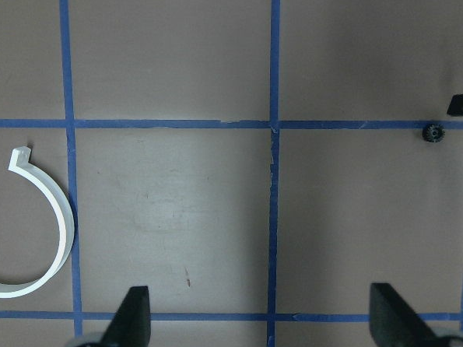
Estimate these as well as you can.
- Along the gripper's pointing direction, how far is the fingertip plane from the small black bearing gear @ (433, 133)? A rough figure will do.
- 27 centimetres
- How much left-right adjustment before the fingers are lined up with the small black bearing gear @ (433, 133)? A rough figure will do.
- right: 22 centimetres
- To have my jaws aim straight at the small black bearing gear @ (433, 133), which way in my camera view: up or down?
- up
